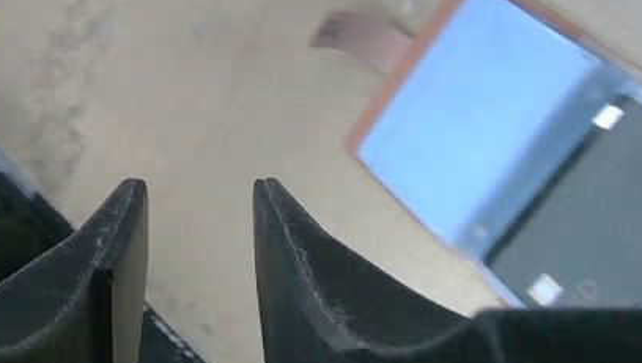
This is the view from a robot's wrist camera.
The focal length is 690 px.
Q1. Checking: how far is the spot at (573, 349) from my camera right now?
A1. 1.4 inches

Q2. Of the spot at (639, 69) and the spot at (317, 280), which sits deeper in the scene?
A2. the spot at (639, 69)

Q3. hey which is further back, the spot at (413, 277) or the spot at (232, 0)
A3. the spot at (232, 0)

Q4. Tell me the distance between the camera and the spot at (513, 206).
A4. 11.4 inches

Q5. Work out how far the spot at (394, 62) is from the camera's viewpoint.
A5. 13.1 inches

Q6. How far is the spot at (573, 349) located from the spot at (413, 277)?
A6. 11.6 inches

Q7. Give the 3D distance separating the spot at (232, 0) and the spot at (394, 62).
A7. 5.1 inches

